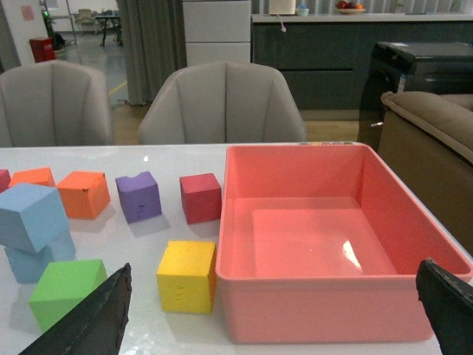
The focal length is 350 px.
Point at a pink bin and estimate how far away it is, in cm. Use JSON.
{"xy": [327, 238], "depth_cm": 54.3}
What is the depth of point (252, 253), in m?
0.516
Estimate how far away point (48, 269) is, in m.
0.395
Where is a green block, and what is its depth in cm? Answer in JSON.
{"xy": [67, 281], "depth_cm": 37.8}
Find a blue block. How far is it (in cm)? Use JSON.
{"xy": [26, 216], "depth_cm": 40.3}
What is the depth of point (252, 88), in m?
1.044
